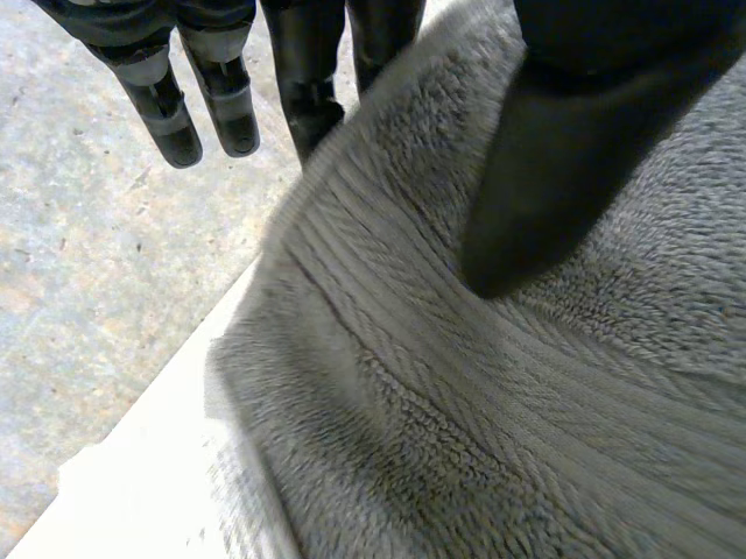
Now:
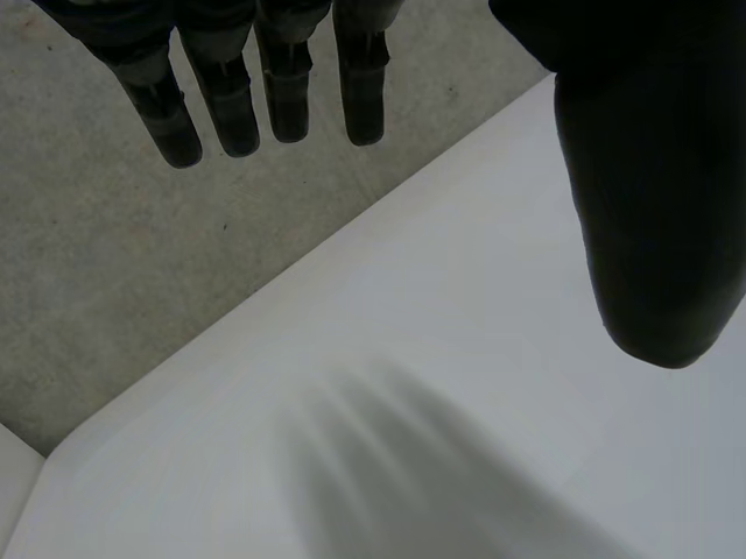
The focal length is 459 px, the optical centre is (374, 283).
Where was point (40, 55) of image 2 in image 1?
out of view
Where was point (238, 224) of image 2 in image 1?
[156, 239]
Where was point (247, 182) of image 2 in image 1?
[154, 182]
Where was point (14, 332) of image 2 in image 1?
out of view
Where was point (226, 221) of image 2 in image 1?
[139, 239]
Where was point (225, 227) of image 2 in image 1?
[139, 247]
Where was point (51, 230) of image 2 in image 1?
out of view
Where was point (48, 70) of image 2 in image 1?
out of view
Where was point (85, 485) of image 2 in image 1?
out of view
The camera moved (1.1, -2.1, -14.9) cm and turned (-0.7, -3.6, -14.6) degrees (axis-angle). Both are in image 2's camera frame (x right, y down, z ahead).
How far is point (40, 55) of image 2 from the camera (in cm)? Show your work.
Match in image 1: out of view, so can't triangulate
Depth ~ 51.6 cm
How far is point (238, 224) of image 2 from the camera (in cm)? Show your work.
Match in image 1: (156, 239)
Lens distortion: small
Without the rotation = (156, 239) rotated by (0.7, 3.6, 14.6) degrees = (208, 186)
Disparity in y = 186 - 224 = -38 px
Pixels from centre = 186 - 283 = -97 px
Depth = (focal length * move down - pixels from centre * move ahead) / disparity = (459 * (-2.1) - (-97) * (-14.9)) / (-38) = (-963.9 - 1445.3) / (-38) = -2409.2 / (-38) = 63.4 cm
